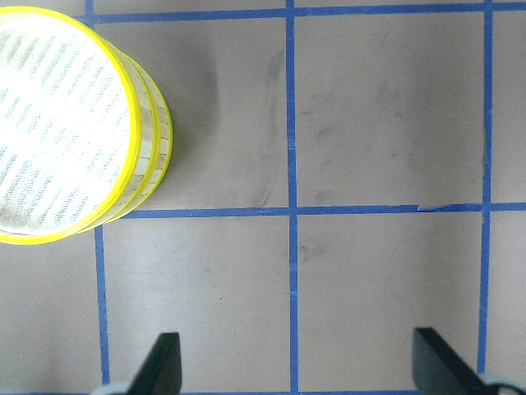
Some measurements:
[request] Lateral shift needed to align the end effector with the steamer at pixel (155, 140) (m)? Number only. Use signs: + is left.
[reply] 0.127
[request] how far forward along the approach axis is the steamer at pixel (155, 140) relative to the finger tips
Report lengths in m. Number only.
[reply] 0.249
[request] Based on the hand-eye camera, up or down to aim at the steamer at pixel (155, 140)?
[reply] up
